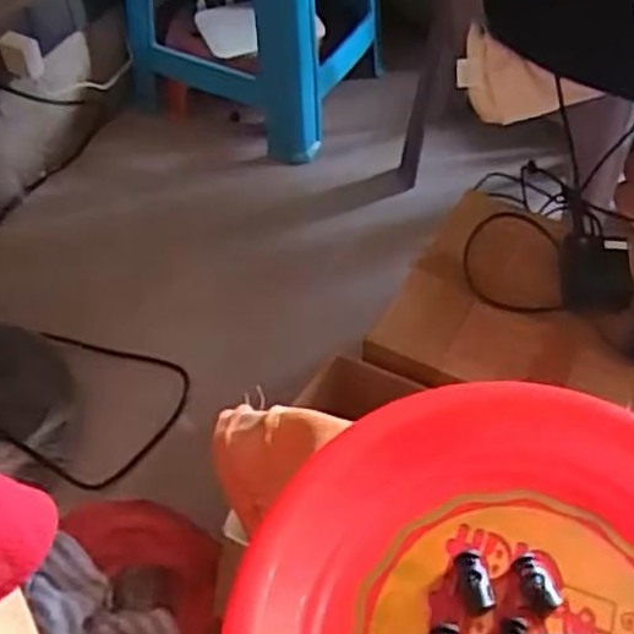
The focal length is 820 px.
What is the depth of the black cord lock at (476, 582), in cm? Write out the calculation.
Edges: (463, 550), (482, 615)
True size ≈ 3.2 cm
Apparent size = √((482 - 463)² + (615 - 550)²) = 68 px
Distance = focal length · true size / apparent size = 820 · 3.2 / 68 = 38.6 cm
